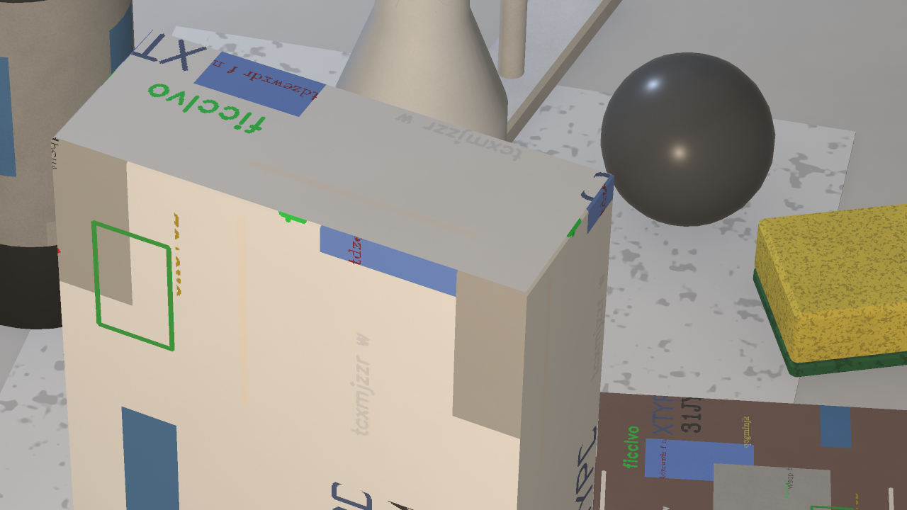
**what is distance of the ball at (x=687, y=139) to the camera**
136.2 centimetres

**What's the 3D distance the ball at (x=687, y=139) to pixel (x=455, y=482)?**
29.0 centimetres

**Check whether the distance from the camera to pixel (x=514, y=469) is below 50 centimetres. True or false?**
False

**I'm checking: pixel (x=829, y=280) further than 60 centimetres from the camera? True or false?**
True

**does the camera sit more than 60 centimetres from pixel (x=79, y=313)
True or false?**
True

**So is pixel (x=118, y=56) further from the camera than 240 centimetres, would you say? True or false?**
False

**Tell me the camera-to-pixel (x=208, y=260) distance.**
110.0 centimetres

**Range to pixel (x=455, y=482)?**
110.9 centimetres

